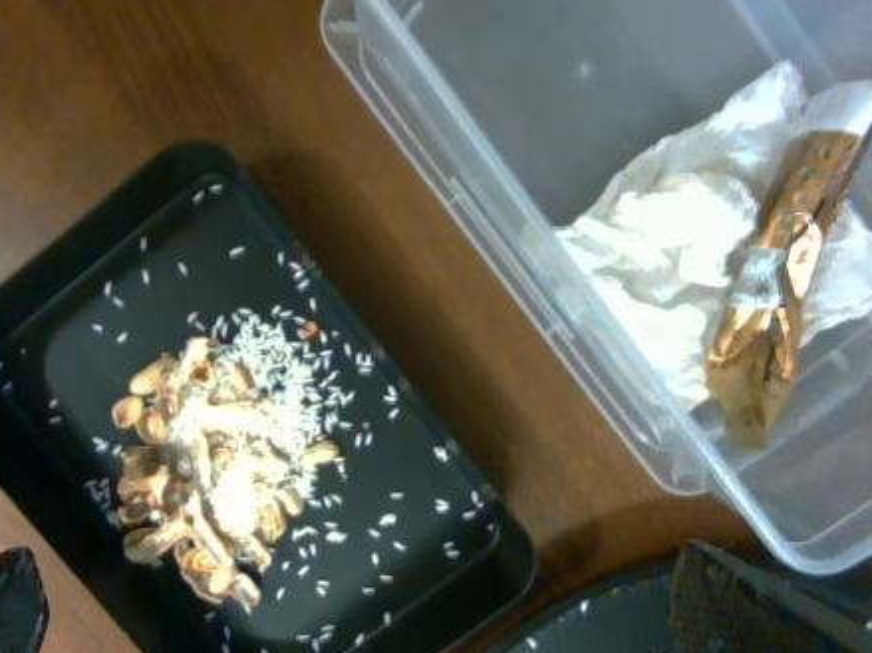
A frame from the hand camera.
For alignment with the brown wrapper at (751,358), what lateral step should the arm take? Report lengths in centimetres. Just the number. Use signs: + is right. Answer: +18.4
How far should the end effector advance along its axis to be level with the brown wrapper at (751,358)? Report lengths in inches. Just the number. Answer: 7.9
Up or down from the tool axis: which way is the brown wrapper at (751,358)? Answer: down
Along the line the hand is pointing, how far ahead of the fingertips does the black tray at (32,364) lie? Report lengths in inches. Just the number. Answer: 9.0
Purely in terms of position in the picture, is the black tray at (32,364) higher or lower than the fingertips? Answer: higher
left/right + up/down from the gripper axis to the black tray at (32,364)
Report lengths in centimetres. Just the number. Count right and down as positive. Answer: -17.3, +8.2
